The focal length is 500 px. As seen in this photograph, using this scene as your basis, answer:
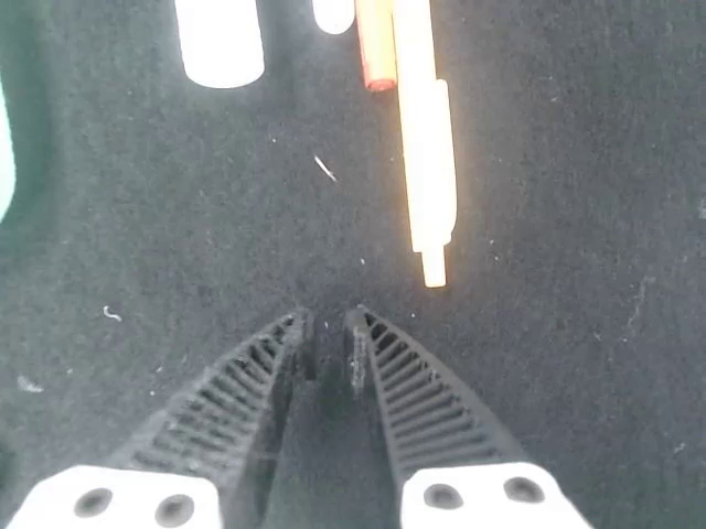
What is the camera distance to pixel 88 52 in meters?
0.140

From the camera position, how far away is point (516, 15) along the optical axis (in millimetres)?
150

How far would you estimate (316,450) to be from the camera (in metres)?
0.142

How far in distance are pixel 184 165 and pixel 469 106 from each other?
0.084 m

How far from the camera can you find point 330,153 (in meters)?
0.144

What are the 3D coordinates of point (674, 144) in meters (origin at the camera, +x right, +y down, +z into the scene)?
(0.099, -0.034, 0.152)

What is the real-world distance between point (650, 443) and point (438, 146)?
10.7cm

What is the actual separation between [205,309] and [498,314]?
0.084 m

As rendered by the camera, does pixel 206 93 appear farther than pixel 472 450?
Yes

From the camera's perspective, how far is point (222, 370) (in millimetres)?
104

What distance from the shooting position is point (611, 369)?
0.485 feet

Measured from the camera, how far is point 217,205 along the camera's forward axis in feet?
0.460

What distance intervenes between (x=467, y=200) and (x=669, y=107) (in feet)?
0.226

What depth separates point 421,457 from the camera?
8.6 centimetres

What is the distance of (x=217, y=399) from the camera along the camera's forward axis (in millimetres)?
96

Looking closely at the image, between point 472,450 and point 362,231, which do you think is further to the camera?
point 362,231

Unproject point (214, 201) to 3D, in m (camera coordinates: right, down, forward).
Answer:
(-0.037, -0.016, 0.140)

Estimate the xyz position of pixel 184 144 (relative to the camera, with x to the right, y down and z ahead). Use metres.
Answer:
(-0.045, -0.032, 0.141)

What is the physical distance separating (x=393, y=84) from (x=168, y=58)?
64 millimetres

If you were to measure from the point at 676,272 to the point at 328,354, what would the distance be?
10.7 centimetres
